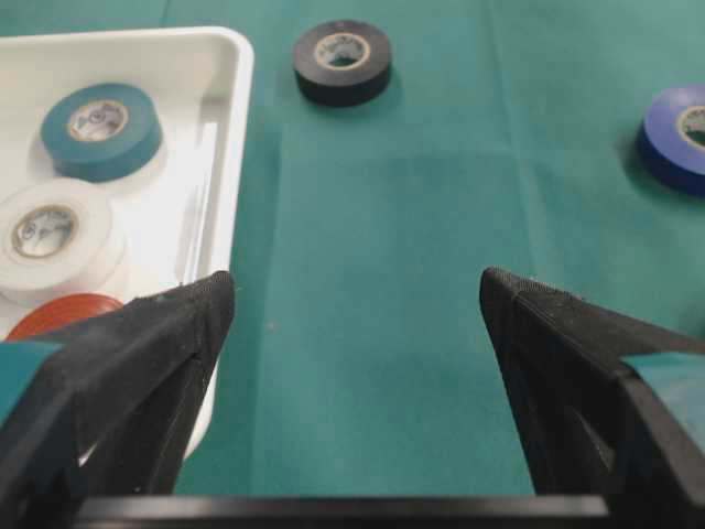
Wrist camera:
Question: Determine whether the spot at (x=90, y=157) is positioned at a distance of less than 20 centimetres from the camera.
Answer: No.

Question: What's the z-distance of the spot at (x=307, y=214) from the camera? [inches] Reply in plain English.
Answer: From the viewpoint of this photo, the spot at (x=307, y=214) is 16.3 inches away.

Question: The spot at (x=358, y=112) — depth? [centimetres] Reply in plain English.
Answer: The depth of the spot at (x=358, y=112) is 45.9 centimetres.

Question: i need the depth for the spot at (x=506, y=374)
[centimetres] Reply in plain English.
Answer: From where the picture was taken, the spot at (x=506, y=374) is about 14.6 centimetres away.

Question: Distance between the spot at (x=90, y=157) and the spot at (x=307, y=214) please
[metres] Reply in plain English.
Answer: The straight-line distance between the spot at (x=90, y=157) and the spot at (x=307, y=214) is 0.135 metres.

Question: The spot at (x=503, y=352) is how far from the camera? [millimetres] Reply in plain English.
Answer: The spot at (x=503, y=352) is at a depth of 147 millimetres.

